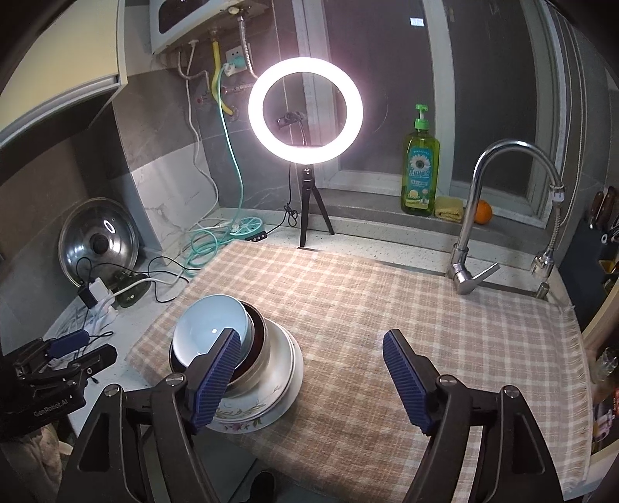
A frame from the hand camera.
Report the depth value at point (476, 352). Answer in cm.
31.6 cm or so.
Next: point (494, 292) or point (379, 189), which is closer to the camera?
Pretty sure it's point (494, 292).
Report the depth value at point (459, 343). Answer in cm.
The camera is 33.7 cm from point (459, 343).
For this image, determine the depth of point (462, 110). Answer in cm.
Somewhere near 44.4 cm.
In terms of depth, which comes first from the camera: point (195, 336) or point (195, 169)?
Point (195, 336) is in front.
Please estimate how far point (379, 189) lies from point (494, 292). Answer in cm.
I'd say 45.4 cm.
